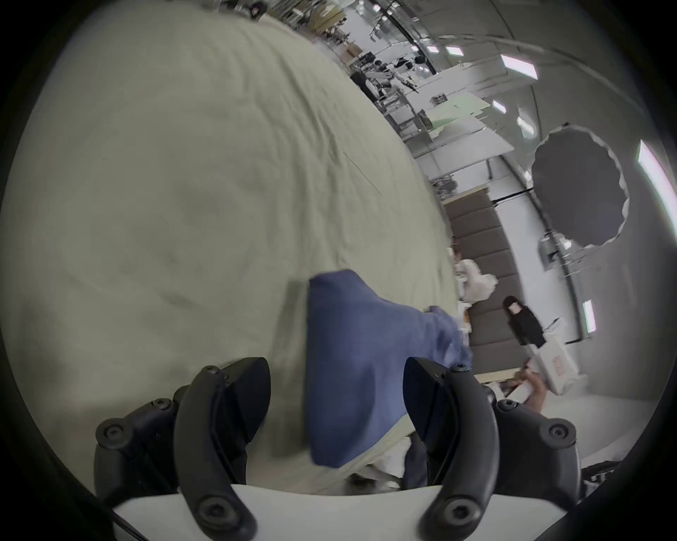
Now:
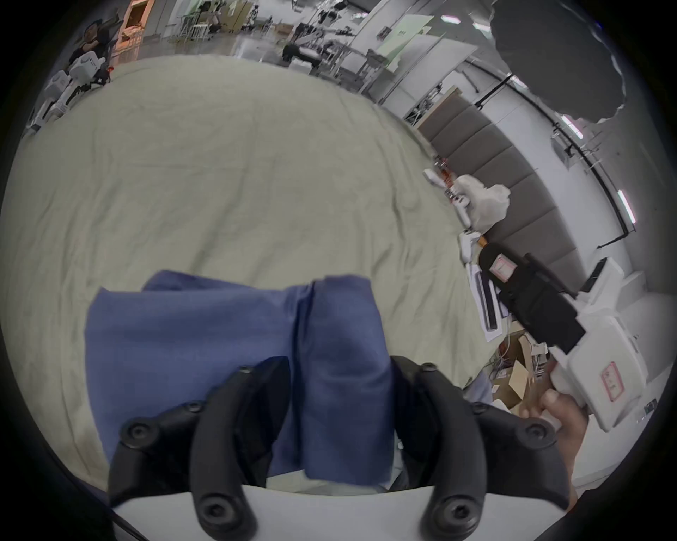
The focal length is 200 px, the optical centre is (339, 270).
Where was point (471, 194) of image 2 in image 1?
[470, 275]
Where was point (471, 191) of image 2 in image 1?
[471, 273]
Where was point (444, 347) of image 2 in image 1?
hidden
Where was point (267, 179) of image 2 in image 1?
[411, 240]
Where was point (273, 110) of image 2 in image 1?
[397, 172]
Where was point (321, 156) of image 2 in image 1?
[420, 229]
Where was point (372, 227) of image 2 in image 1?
[436, 288]
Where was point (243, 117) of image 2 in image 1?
[390, 173]
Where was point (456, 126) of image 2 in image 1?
[474, 217]
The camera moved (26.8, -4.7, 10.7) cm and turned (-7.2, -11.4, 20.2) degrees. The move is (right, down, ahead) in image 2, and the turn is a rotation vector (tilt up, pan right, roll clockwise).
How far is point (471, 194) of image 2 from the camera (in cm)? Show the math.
Same point in image 1: (470, 275)
Lens distortion: too large to triangulate
Estimated depth ~ 56.1 cm
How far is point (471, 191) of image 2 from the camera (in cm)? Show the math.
Same point in image 1: (471, 273)
Lens distortion: too large to triangulate
Estimated depth ~ 55.9 cm
